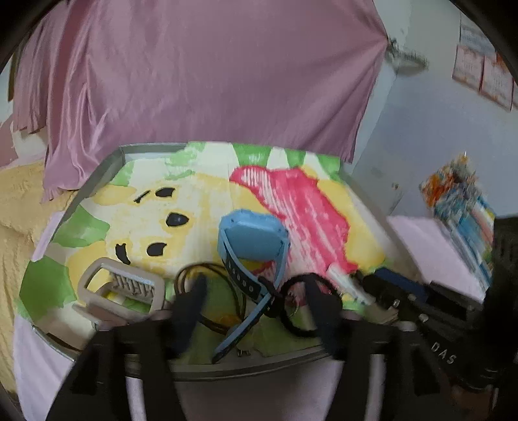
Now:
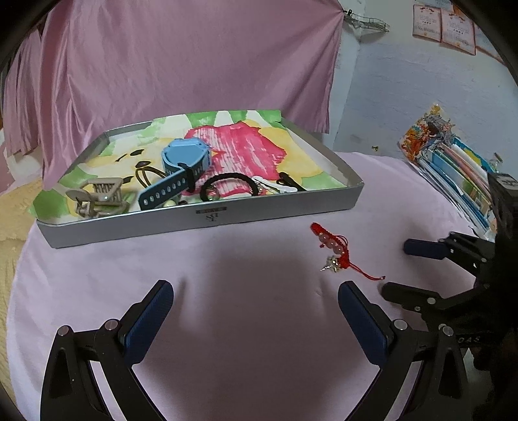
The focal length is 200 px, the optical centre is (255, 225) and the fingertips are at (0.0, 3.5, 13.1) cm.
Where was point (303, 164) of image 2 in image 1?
[367, 244]
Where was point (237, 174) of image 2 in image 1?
[316, 275]
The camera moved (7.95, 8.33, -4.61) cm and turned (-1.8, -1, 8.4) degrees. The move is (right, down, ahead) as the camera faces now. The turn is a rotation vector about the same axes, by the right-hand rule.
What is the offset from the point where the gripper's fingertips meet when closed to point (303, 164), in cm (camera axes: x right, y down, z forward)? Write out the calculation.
Same point in image 1: (367, 244)
Lens distortion: too large to triangulate
Estimated depth ≈ 27.0 cm
Right of the camera ≈ 6.8 cm
Down from the camera ≈ -8.7 cm
Offset = (right, down, depth) − fingertips = (6.8, -8.7, 27.0) − (0.0, 3.5, 13.1) = (6.8, -12.2, 13.9) cm
Would the fingertips close on that exact spot? no
